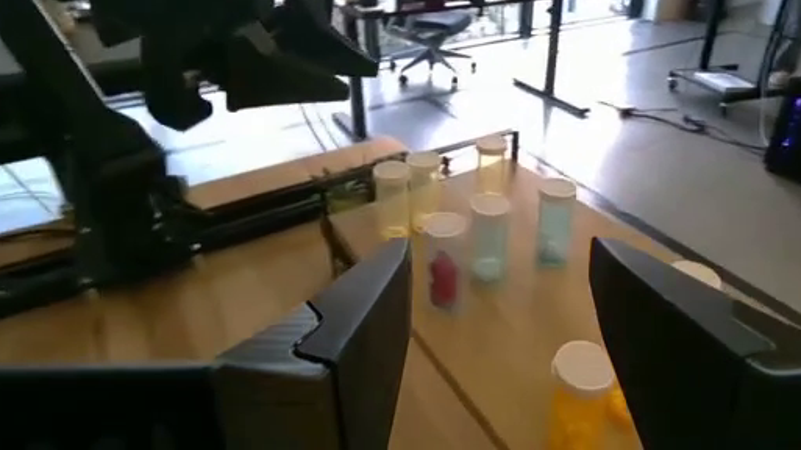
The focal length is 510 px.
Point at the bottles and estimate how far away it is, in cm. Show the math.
Pixel: (491, 239)
Edges: (489, 192), (492, 281)
Span in pixels = sqrt((492 - 489)^2 + (281 - 192)^2) = 89 px
Actual span ≈ 6.2 cm
Distance from the camera = focal length * actual span / span in pixels = 510 * 6.2 / 89 = 35.5 cm
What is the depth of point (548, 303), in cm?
33.4
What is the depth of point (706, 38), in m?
3.519
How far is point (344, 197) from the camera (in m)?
0.584
